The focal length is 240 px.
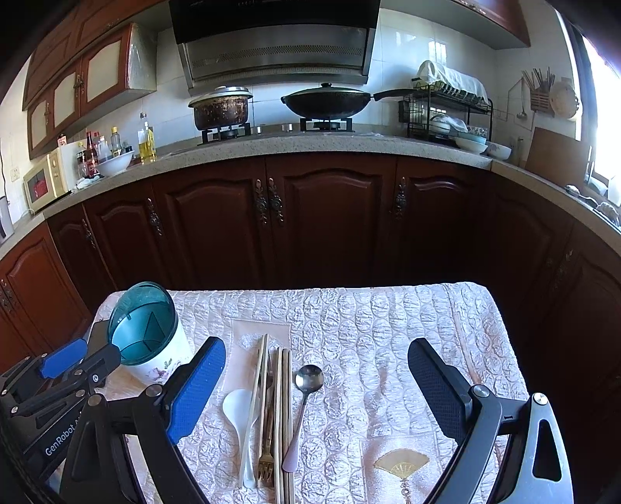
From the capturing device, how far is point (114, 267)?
30.97 inches

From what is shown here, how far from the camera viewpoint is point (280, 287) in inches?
35.51

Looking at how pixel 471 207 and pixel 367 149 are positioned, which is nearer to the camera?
pixel 367 149

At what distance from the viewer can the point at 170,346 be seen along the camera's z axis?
9.65 inches

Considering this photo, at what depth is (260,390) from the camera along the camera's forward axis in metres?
0.30

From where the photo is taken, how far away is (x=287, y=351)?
0.36 metres

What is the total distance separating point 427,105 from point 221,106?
2.952 feet

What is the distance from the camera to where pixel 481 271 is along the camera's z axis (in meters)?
0.77

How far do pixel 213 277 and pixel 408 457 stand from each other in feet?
2.76

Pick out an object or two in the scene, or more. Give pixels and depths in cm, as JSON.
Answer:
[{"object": "table", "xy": [408, 322], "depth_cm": 37.0}, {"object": "wok", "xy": [330, 101], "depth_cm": 66.3}, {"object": "pot", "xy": [221, 107], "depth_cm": 64.2}, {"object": "white soup spoon", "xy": [238, 405], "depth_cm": 28.8}, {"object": "metal spoon", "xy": [309, 378], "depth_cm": 32.3}, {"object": "gold fork", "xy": [267, 461], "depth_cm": 21.7}]

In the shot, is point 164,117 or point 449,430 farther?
point 164,117

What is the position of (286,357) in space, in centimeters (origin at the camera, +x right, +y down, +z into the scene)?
(-4.0, 12.4, 35.0)

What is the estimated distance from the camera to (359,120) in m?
1.03

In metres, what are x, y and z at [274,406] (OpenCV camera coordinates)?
(-0.051, 0.173, 0.282)

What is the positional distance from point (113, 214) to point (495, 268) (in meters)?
1.44

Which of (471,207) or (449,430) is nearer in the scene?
(449,430)

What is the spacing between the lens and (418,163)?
647 millimetres

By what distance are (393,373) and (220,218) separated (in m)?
0.67
